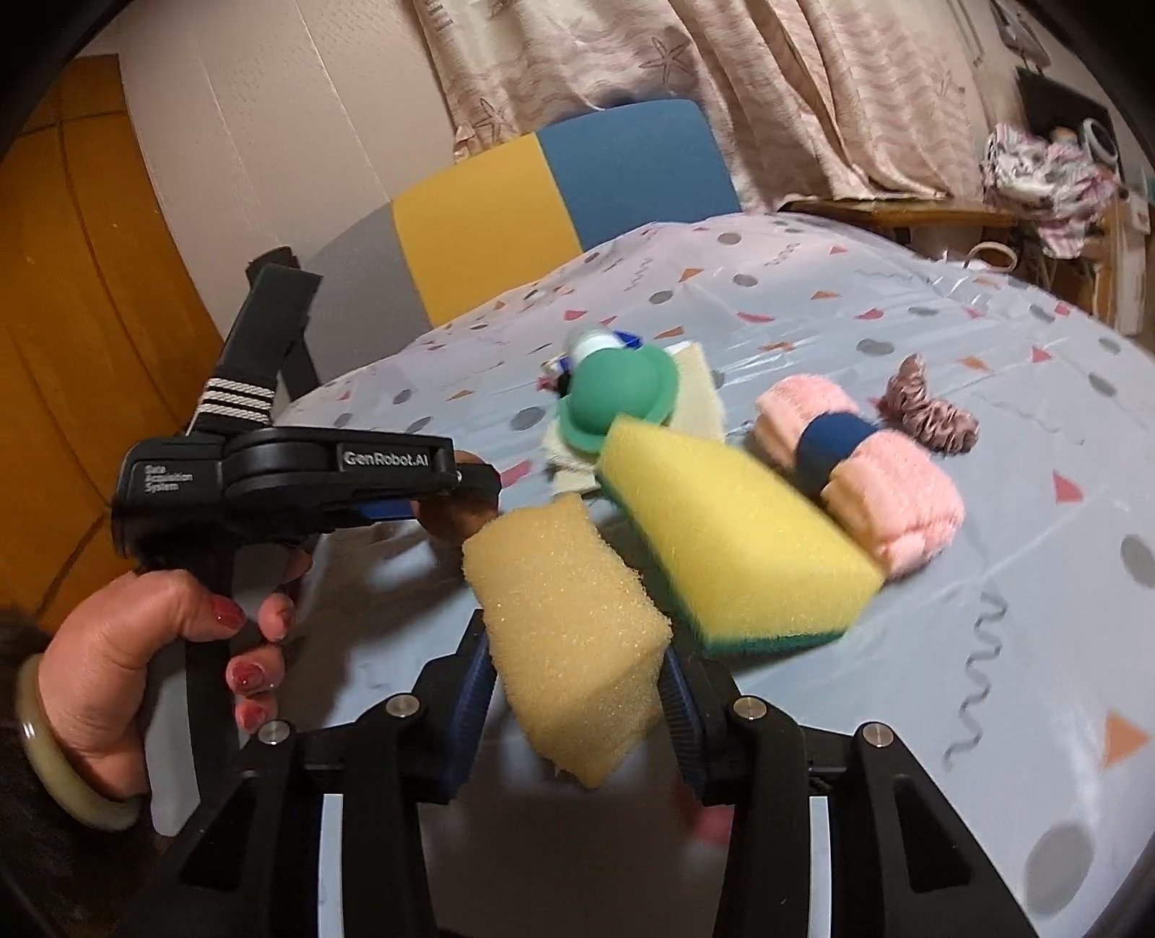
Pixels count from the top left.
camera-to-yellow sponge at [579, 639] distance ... 9.8 cm
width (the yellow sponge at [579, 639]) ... 4.0 cm
